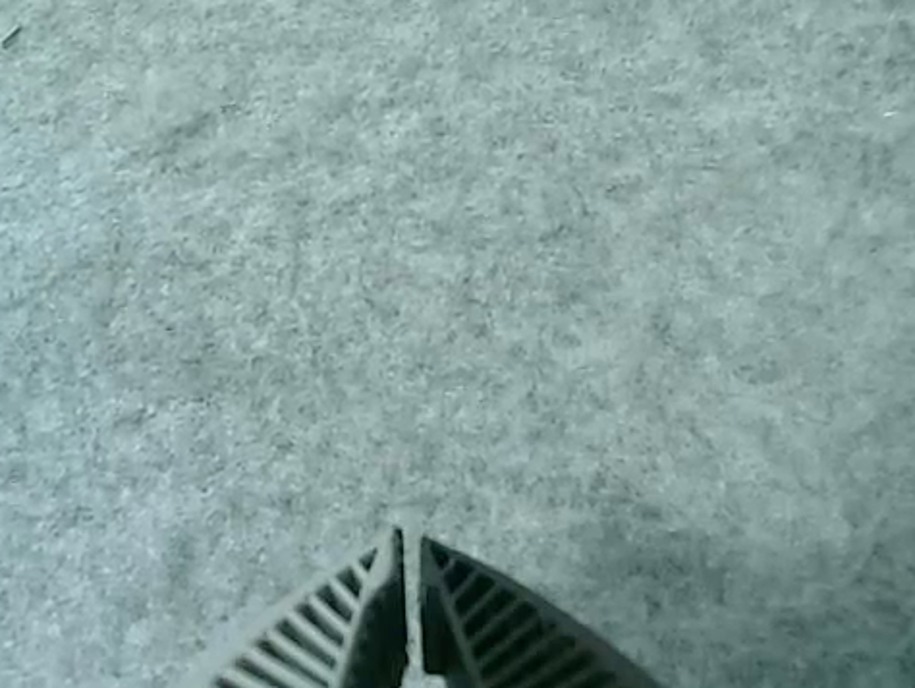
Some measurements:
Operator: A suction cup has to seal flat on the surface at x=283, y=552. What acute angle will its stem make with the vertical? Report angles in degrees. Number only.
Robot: 0
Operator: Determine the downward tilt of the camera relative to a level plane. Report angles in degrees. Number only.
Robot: 57
